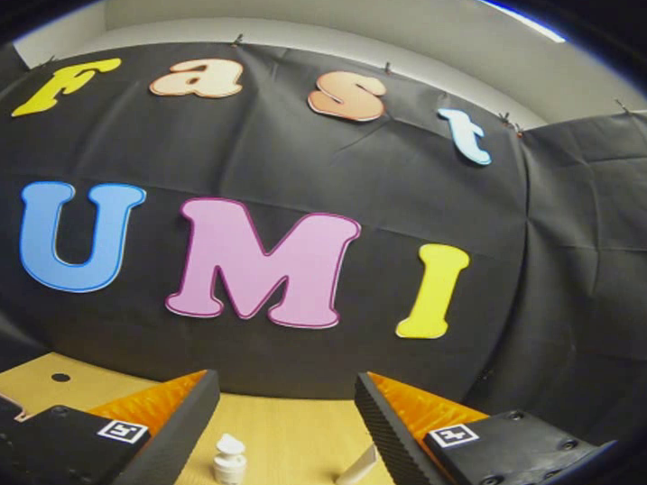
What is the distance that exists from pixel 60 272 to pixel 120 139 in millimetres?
399

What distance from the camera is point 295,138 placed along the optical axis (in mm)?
594

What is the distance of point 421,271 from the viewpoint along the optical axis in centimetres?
67.7

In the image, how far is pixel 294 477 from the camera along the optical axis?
31.6 cm

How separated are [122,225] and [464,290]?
0.92 metres

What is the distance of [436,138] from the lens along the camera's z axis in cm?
69.9

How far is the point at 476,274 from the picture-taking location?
73.1cm

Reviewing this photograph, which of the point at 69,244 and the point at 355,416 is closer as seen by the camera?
the point at 69,244

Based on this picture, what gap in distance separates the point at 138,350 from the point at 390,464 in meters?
0.68

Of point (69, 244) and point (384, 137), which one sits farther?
point (384, 137)

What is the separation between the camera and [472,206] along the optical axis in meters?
0.72

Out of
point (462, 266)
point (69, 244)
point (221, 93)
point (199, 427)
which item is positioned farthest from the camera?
point (462, 266)

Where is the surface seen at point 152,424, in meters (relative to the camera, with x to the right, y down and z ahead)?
(-0.060, 0.073, 0.061)

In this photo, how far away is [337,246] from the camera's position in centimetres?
61.4

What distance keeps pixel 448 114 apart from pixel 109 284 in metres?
1.13

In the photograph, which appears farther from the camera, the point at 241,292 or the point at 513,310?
the point at 513,310

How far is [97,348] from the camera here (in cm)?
47.3

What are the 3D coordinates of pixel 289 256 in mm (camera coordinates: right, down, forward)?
(-73, 34, 587)

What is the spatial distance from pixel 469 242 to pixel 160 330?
2.861ft

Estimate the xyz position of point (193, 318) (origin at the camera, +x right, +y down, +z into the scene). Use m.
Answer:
(-0.289, 0.188, 0.541)

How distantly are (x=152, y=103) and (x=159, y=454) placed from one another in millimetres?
771

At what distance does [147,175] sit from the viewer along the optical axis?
1.655 feet

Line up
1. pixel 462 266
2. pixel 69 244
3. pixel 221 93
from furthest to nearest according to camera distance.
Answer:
pixel 462 266 → pixel 221 93 → pixel 69 244
